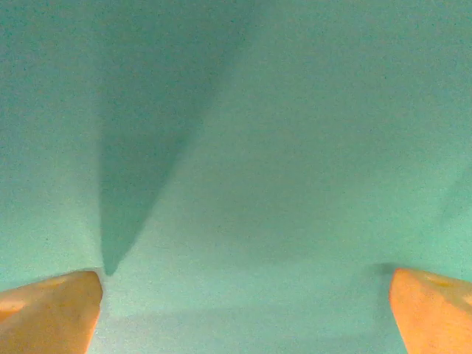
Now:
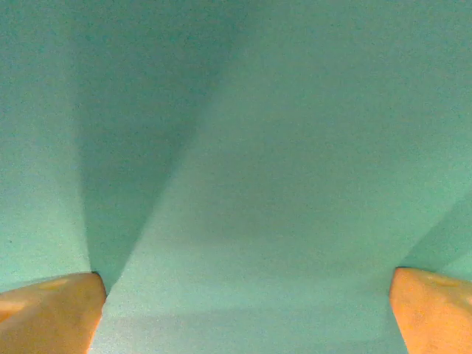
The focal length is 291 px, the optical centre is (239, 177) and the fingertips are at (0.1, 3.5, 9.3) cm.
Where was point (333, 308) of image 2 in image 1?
[330, 306]
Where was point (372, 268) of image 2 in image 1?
[368, 267]
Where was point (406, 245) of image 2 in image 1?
[401, 245]
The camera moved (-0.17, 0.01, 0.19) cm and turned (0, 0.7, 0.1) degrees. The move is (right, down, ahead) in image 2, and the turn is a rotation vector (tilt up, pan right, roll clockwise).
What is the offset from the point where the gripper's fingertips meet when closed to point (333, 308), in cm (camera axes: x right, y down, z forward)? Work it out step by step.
Match in image 1: (330, 306)
Lens distortion: small
Without the rotation = (330, 306) rotated by (0, -0.7, -0.1) degrees = (326, 305)
Parallax in x = 326 - 333 = -7 px, too small to triangulate
Estimated depth ~ 9.8 cm
Right of the camera = (x - centre x) * depth / focal length = (333 - 239) * 9.8 / 291 = 3.2 cm
Down from the camera = (y - centre y) * depth / focal length = (308 - 177) * 9.8 / 291 = 4.4 cm
Offset = (right, down, depth) - fingertips = (3.2, 4.4, 9.8) - (0.1, 3.5, 9.3) = (3.1, 0.9, 0.5) cm
If I closed now, would that point be between the fingertips? maybe
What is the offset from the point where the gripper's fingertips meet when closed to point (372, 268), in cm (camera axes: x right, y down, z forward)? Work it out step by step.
Match in image 1: (368, 267)
Lens distortion: small
Without the rotation = (368, 267) rotated by (0, -0.7, -0.1) degrees = (364, 266)
Parallax in x = 364 - 372 = -8 px, too small to triangulate
Estimated depth ~ 9.1 cm
Right of the camera = (x - centre x) * depth / focal length = (372 - 239) * 9.1 / 291 = 4.2 cm
Down from the camera = (y - centre y) * depth / focal length = (268 - 177) * 9.1 / 291 = 2.8 cm
Offset = (right, down, depth) - fingertips = (4.2, 2.8, 9.1) - (0.1, 3.5, 9.3) = (4.1, -0.7, -0.2) cm
If I closed now, would that point be between the fingertips? maybe
